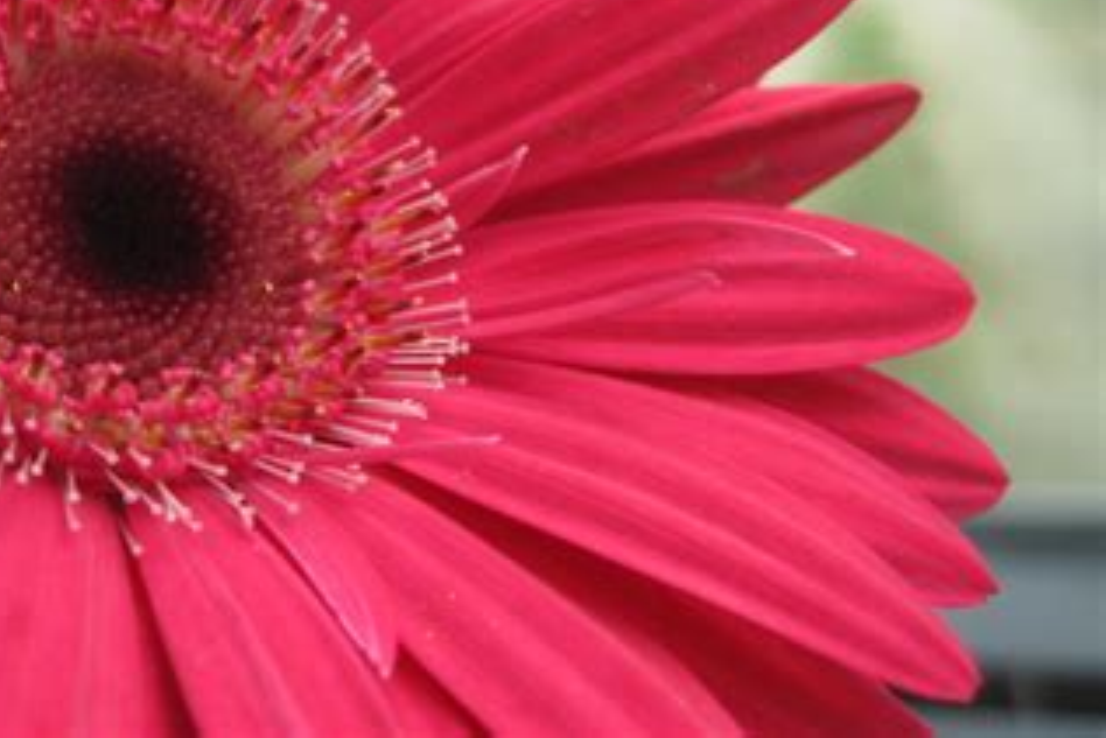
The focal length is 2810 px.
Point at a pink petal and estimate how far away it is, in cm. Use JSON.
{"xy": [694, 522], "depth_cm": 12.8}
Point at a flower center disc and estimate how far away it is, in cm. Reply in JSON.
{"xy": [138, 225], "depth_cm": 15.1}
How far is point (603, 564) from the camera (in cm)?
13.0
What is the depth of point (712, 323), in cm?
13.7
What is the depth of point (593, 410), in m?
0.136
